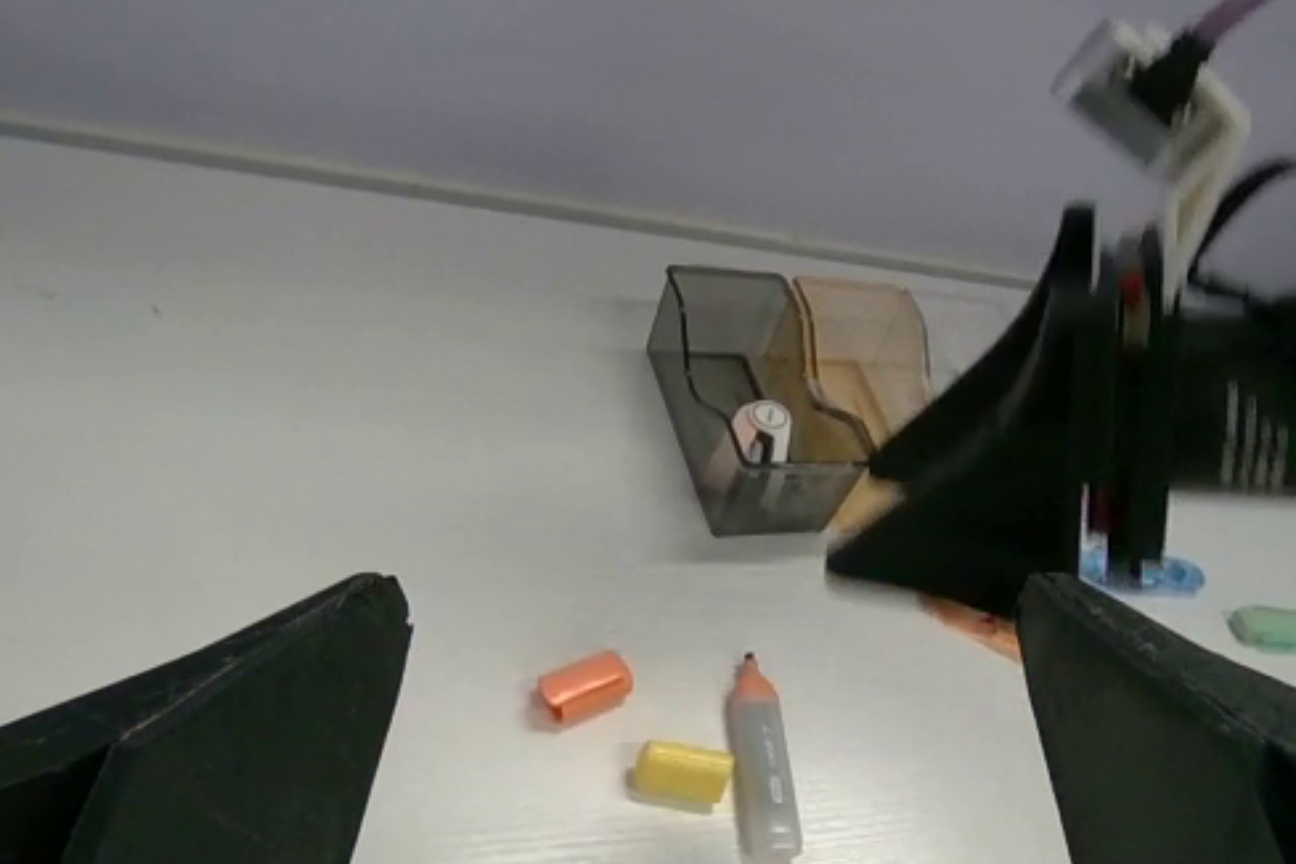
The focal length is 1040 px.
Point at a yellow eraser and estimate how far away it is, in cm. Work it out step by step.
Location: (693, 775)
Edges: (636, 765), (728, 781)
Size in the image = √((728 - 636)² + (781 - 765)²) = 93 px
Physical size ≈ 4.1 cm
Depth = focal length · physical size / size in the image = 1040 · 4.1 / 93 = 45.8 cm
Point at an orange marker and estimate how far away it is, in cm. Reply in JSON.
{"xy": [769, 809], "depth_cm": 45.7}
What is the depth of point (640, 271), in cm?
70.6
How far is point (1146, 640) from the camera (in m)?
0.111
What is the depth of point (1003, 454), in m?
0.282
